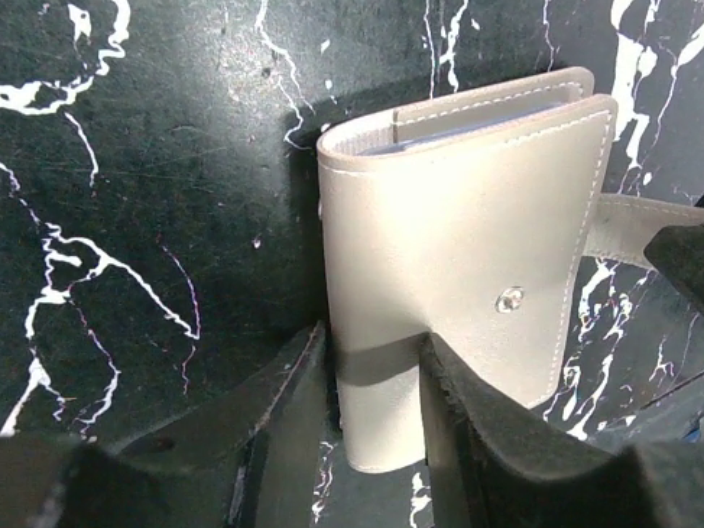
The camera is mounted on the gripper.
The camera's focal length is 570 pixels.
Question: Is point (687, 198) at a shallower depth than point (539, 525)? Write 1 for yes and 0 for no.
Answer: 0

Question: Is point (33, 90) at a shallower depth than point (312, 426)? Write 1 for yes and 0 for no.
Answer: 1

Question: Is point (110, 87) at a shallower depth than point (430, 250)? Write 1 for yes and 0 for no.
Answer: 1

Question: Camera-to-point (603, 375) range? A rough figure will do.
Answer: 246 mm.

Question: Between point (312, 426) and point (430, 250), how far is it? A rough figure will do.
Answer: 46 mm.

